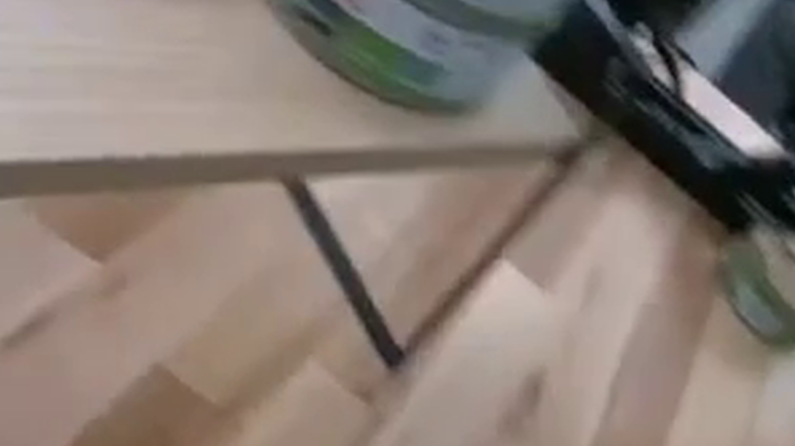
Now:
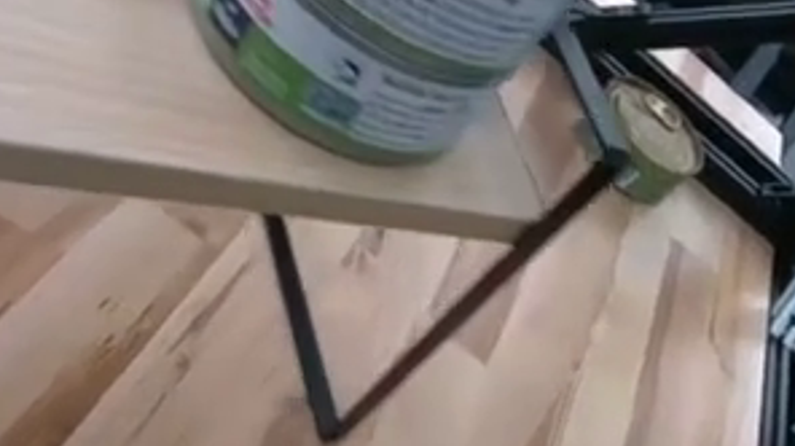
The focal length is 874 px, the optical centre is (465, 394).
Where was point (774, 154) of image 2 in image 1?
out of view
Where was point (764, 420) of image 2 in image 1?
out of view
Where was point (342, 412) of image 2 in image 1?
out of view
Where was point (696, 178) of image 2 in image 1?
out of view
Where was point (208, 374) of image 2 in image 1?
out of view
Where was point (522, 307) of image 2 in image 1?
out of view
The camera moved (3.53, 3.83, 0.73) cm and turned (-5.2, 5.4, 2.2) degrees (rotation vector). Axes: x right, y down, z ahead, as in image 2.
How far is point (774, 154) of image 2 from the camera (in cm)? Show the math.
Match in image 1: out of view, so can't triangulate
Depth ≈ 76.3 cm
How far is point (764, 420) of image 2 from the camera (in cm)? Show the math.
Match in image 1: out of view, so can't triangulate
Depth ≈ 55.5 cm
